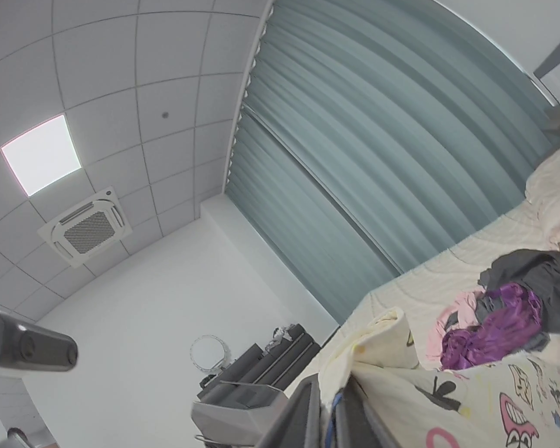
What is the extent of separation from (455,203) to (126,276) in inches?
163.28

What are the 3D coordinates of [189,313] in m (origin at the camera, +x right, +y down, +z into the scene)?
(-1.359, 1.252, 3.055)

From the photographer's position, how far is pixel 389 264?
1960 mm

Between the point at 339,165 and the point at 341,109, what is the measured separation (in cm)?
48.8

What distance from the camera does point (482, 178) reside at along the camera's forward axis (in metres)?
1.11

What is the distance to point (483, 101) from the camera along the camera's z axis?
962 millimetres

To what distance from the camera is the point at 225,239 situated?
3.47 metres

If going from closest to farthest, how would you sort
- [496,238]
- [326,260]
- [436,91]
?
[496,238] → [436,91] → [326,260]

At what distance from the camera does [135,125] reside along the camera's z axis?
6.390ft

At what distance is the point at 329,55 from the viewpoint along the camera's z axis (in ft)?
5.25

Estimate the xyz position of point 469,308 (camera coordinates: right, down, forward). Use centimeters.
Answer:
(51.1, 21.7, 44.6)

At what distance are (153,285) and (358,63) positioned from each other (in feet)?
11.96

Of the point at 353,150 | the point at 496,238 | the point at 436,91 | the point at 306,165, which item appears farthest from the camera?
the point at 306,165

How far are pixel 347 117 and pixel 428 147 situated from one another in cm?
69.5

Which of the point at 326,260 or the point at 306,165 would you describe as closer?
the point at 306,165

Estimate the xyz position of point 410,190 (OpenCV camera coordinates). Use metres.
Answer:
(0.986, -0.286, 1.556)

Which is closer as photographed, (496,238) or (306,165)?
(496,238)

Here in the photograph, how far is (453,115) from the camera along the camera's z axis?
112.4cm

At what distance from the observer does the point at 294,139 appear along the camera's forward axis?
7.373ft

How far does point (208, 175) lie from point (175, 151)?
0.79 meters

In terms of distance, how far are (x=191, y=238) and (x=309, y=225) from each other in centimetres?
212.3

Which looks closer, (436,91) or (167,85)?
(436,91)

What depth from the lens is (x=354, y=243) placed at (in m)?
2.20
